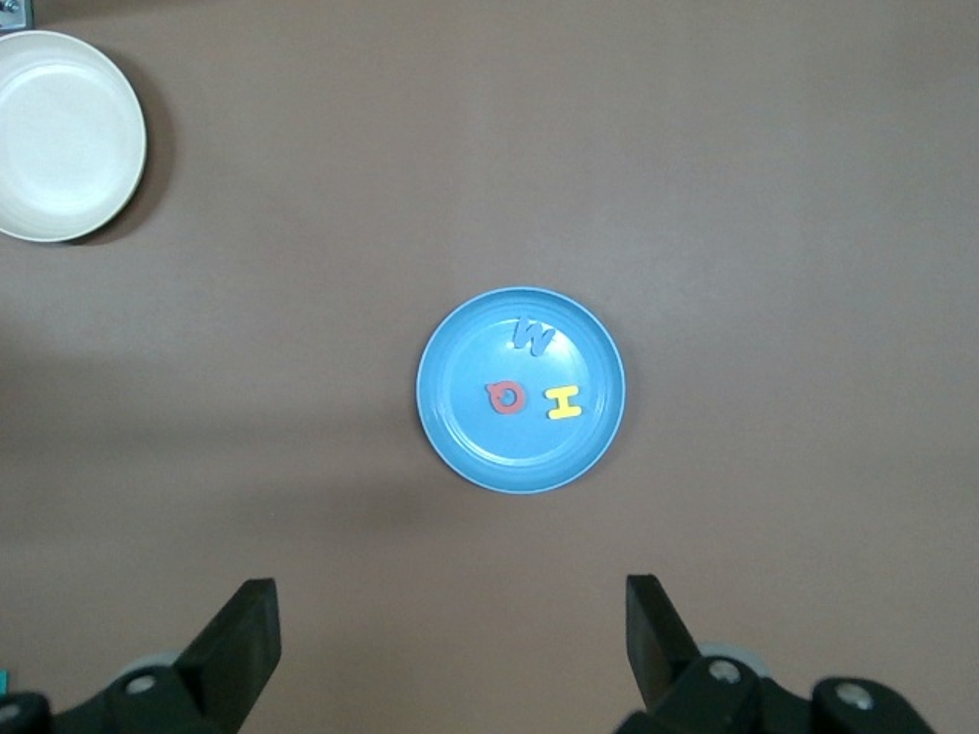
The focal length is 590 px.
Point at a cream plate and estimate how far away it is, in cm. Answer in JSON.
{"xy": [61, 138], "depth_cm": 58.3}
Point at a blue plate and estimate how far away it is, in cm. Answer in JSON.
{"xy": [461, 358], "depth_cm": 57.8}
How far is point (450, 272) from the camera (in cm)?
58.3
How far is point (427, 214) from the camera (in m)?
0.581
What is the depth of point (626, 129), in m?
0.570
